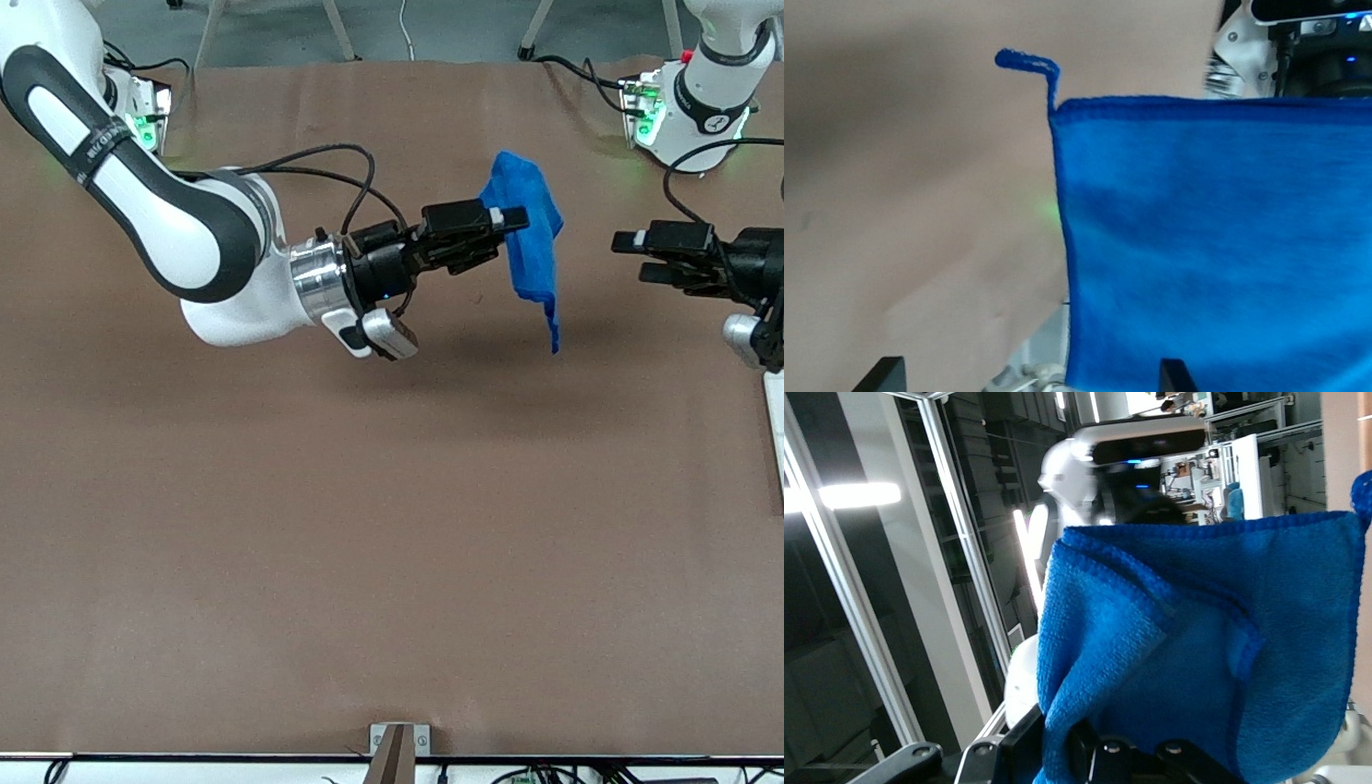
the towel at pixel (1237,252) side relative to gripper (left/right): right
Up/down (gripper camera) from the gripper's centerline to the towel at pixel (1237,252): up
